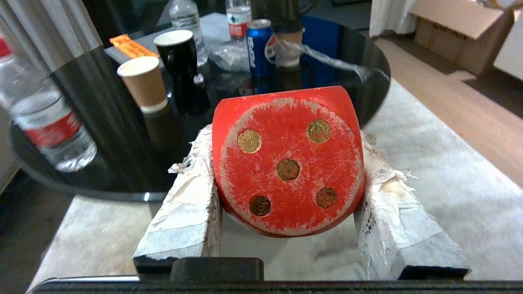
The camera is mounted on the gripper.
In this image, is the blue soda can narrower than 4.1 centimeters? Answer: No.
Is the blue soda can or is the lid at [463, 15] the farther one from the camera? Answer: It's the lid.
